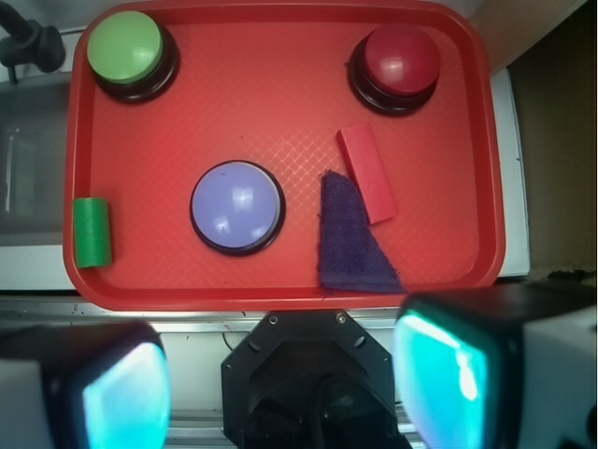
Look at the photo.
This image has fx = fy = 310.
The real-world distance between the spot at column 478, row 100 and the spot at column 391, row 281 is approximately 20.0 cm.
The z-distance from the camera to the spot at column 447, row 55 is 30.9 cm.
The image puts the spot at column 228, row 26 at a depth of 30.8 cm.
The camera sees the spot at column 529, row 42 at a depth of 23.8 cm.
Measured from the camera, the spot at column 197, row 170 is 29.7 cm away.
The distance between the lens and the spot at column 478, row 100 is 29.3 cm.
Measured in 3D, the distance from the spot at column 529, row 42 to the spot at column 197, row 170 is 31.8 cm.
Seen from the camera, the spot at column 391, row 281 lies at a depth of 28.0 cm.
